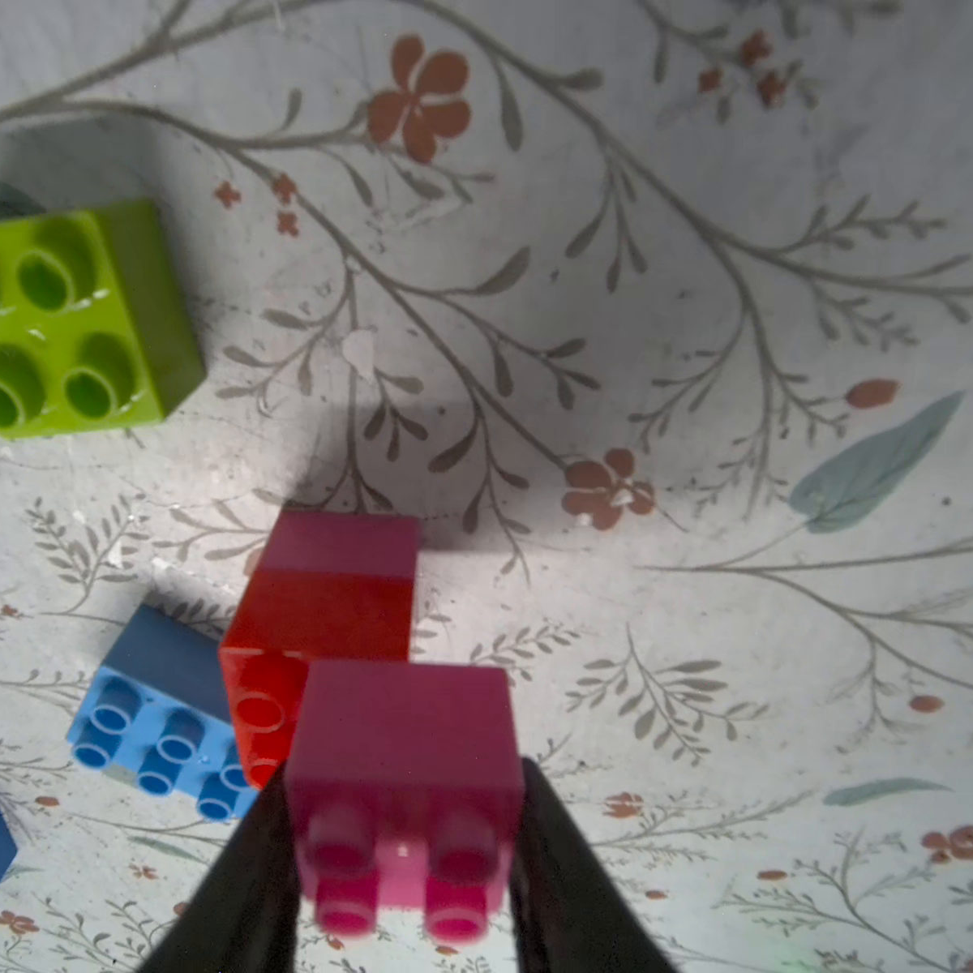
How far off are the gripper fingertips from the red brick seen at column 324, row 623?
Answer:
roughly 1.2 inches
Does the ray from the fingers go within 2 inches of the lime green brick seen at column 54, row 321? Yes or no?
Answer:
no
how far away is the lime green brick seen at column 54, row 321 from the camera in this shot
Answer:
roughly 3.4 inches
